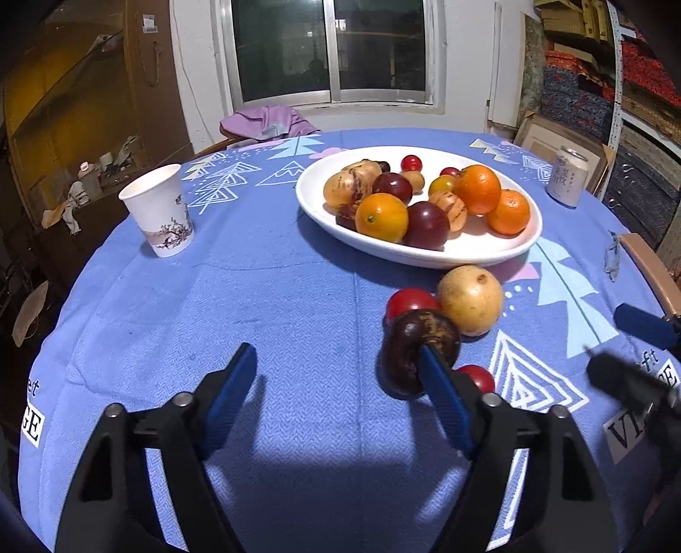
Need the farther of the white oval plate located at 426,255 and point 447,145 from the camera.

Point 447,145

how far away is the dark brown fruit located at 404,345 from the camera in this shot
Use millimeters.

Roughly 117 mm

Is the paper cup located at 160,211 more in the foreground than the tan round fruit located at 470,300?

Nope

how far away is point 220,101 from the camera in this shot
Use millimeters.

Roughly 1010 mm

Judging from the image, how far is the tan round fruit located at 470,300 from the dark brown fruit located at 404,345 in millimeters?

Roughly 53 mm

